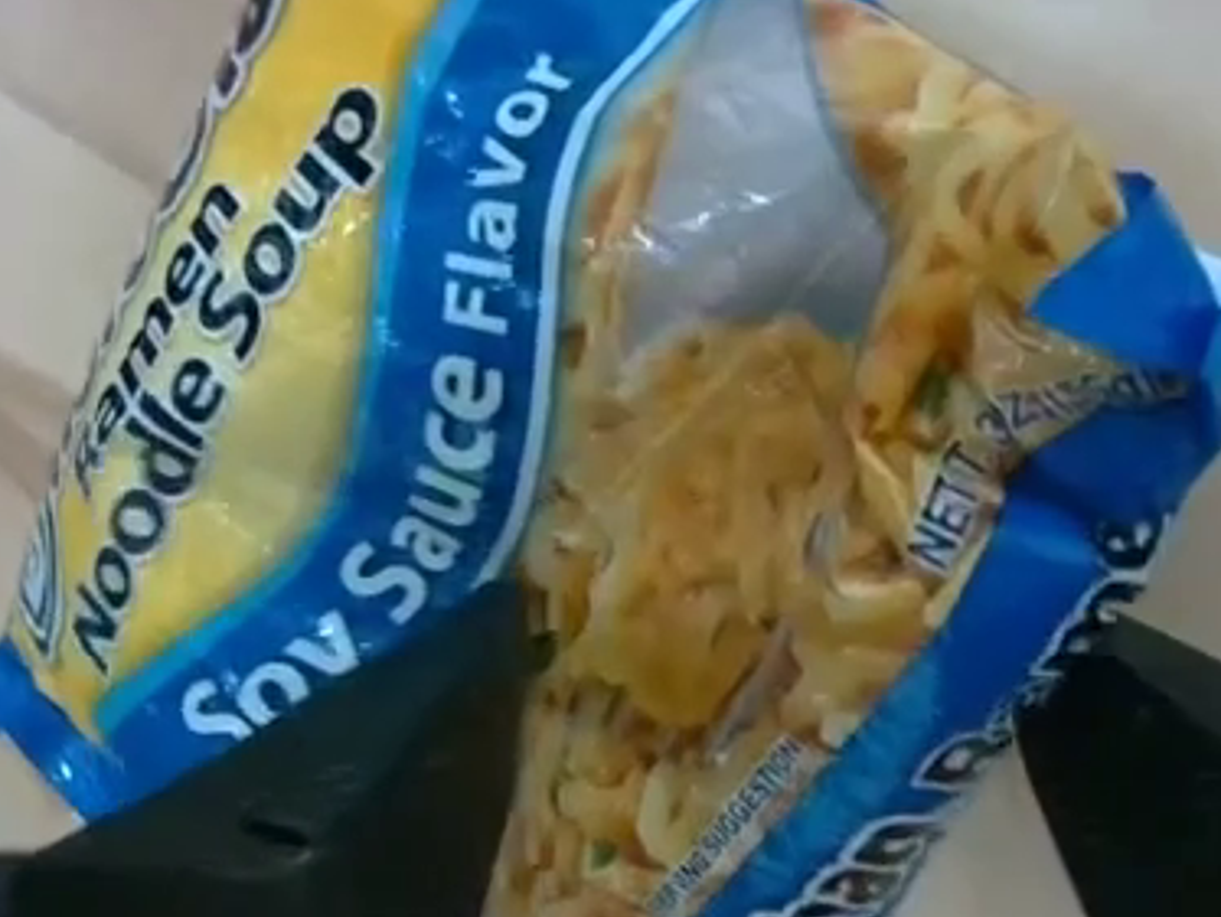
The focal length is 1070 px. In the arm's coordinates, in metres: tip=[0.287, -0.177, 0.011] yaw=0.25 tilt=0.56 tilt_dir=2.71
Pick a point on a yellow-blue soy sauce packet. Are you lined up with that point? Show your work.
Yellow-blue soy sauce packet: pixel (638, 429)
Going straight down, the gripper lands at: (796, 634)
Error right in the image ≈ -0.007 m
Error up in the image ≈ 0.020 m
Image right, in the arm's axes = (cos(yaw), sin(yaw)) = (cos(0.25), sin(0.25)) = (0.969, 0.247)
Image up, in the arm's axes = (-sin(yaw), cos(yaw)) = (-0.247, 0.969)
Move = error right × image right + error up × image up = -0.007 × (0.969, 0.247) + 0.020 × (-0.247, 0.969) = (-0.012, 0.018) m
New position = tip + move = (0.287, -0.177) + (-0.012, 0.018) = (0.275, -0.159) m
Length of the move = √((-0.012)² + 0.018²) = 0.022 m
Lined up (within 0.02 m)? 0.022 ≥ 0.02, so no
